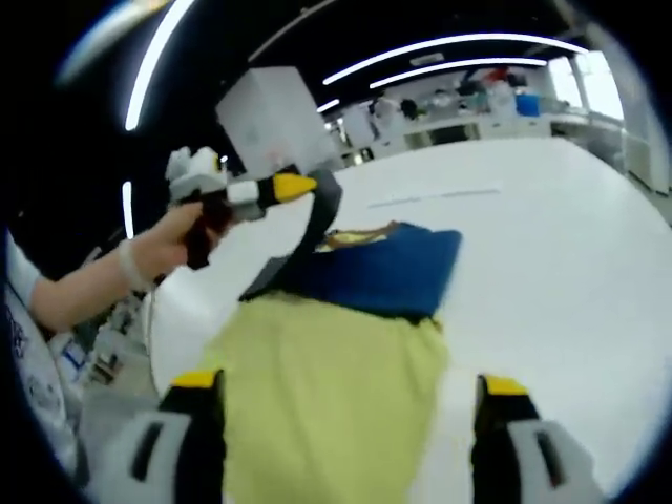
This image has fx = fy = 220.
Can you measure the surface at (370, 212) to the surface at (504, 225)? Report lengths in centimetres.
28.2
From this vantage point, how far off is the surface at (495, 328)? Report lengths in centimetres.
15.5
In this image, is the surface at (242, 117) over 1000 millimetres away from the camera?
yes
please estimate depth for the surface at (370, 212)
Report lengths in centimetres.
46.4
